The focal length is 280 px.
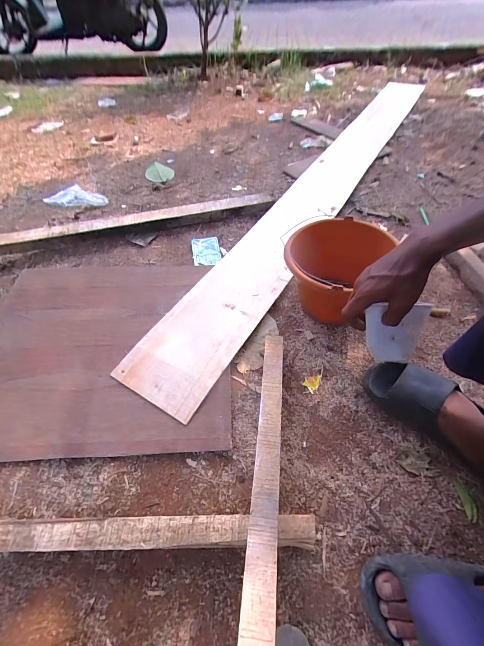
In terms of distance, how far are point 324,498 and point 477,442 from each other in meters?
0.256

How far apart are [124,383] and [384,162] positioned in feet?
4.432

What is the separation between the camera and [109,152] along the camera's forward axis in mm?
1334

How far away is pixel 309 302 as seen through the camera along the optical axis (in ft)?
2.359

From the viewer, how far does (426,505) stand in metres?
0.463

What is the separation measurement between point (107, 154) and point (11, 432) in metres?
1.280

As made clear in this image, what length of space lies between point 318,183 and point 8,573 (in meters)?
1.467

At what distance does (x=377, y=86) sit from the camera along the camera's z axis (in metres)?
2.021

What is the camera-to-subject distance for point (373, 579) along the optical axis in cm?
38.7

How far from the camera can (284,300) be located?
75.0cm

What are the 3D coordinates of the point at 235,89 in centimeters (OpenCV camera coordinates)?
(-4.6, -153.2, 185.1)

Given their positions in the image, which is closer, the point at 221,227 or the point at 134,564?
the point at 134,564

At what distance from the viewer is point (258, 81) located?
77.33 inches

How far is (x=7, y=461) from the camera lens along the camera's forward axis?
20.31 inches

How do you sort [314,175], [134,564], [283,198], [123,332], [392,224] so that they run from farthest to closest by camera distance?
[314,175] → [283,198] → [392,224] → [123,332] → [134,564]

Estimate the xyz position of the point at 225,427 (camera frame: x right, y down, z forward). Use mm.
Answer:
(-32, 201, 543)

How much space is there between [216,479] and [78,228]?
2.704 feet

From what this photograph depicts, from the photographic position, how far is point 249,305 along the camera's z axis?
724 mm

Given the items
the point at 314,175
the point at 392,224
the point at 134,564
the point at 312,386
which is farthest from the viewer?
the point at 314,175

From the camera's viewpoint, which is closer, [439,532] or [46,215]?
[439,532]

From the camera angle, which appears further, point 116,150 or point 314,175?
point 116,150

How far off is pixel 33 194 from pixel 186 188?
596mm

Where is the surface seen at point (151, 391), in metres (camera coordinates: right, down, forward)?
(-0.187, 0.142, 0.584)
